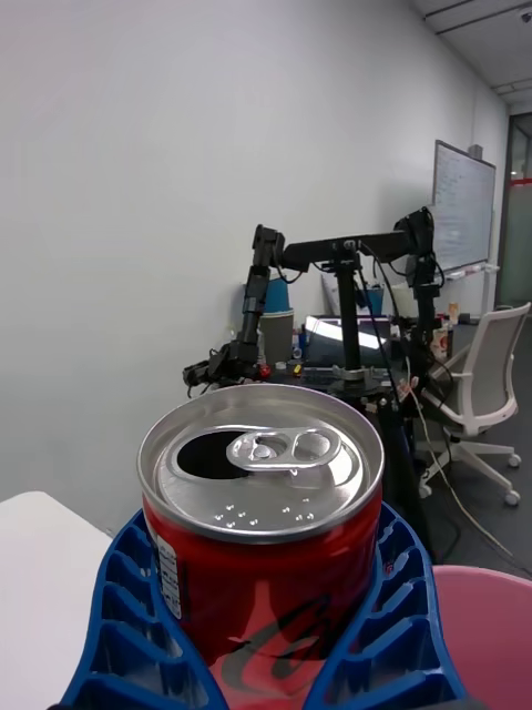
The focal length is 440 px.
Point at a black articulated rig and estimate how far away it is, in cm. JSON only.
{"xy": [349, 311], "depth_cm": 81.9}
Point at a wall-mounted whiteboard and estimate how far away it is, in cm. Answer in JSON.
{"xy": [459, 208], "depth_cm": 341.9}
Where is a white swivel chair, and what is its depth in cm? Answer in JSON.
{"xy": [483, 388], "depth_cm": 210.3}
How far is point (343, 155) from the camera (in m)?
2.58
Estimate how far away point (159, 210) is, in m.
1.63
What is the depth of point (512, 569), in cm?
167.0
